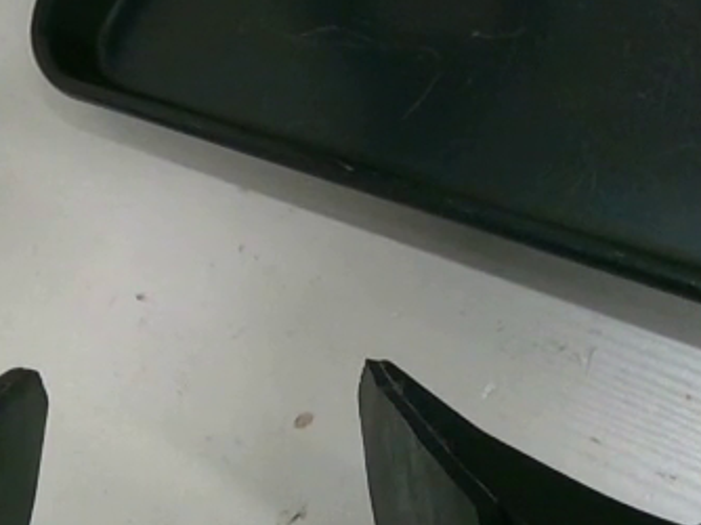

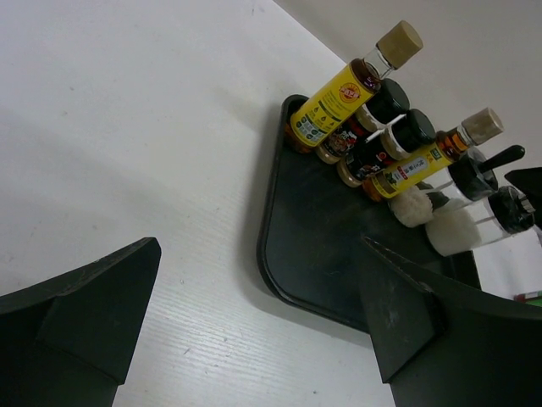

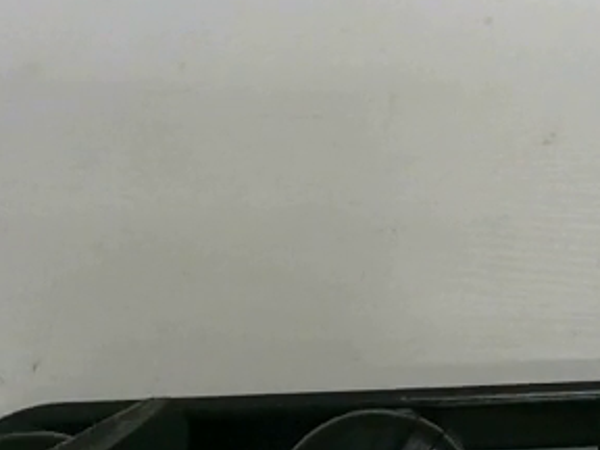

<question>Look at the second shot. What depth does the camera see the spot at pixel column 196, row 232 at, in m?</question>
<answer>0.254 meters.</answer>
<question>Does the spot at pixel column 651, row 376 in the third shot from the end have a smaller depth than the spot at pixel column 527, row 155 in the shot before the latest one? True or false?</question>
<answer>True.</answer>
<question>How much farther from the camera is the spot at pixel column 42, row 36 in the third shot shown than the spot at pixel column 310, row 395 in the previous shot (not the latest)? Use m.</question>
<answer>0.091 meters.</answer>
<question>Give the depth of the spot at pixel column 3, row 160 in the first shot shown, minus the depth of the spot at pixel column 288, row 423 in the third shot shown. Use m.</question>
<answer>0.062 meters.</answer>
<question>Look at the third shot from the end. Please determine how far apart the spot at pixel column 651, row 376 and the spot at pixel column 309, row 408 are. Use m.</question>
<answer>0.091 meters.</answer>
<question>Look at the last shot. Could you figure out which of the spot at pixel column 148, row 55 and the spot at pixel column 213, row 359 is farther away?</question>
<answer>The spot at pixel column 148, row 55.</answer>
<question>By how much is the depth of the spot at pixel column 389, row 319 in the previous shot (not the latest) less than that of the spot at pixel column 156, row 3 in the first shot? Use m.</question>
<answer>0.199 meters.</answer>
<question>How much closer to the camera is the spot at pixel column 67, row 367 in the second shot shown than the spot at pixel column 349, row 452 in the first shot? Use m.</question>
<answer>0.150 meters.</answer>
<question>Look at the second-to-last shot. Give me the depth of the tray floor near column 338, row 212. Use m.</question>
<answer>0.364 meters.</answer>
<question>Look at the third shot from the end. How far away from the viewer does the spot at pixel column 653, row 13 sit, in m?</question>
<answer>0.253 meters.</answer>
